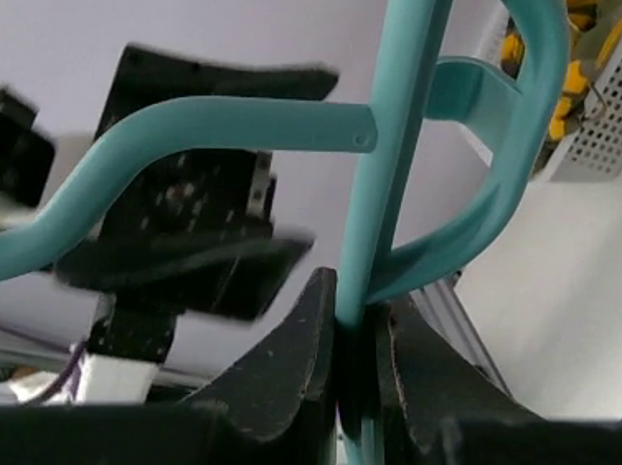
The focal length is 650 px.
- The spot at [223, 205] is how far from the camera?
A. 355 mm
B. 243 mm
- A. 355 mm
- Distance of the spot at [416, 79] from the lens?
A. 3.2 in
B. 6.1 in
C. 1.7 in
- A. 3.2 in
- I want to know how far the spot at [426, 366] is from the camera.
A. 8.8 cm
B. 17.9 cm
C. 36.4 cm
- A. 8.8 cm
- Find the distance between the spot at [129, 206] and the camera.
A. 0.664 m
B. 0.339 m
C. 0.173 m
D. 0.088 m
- B. 0.339 m
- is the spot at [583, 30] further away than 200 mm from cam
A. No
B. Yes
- B. Yes
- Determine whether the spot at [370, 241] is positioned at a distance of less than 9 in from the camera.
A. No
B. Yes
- B. Yes
